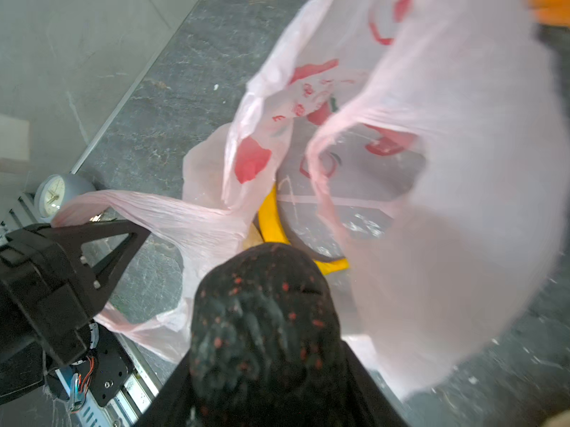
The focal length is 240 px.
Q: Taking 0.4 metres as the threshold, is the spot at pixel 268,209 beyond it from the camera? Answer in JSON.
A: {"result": false}
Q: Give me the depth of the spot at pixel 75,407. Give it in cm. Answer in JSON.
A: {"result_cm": 34.5}
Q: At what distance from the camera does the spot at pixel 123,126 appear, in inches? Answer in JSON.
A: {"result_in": 17.0}
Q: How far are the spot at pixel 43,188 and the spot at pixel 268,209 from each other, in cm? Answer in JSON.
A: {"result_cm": 39.3}
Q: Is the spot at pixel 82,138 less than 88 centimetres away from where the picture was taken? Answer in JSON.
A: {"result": true}
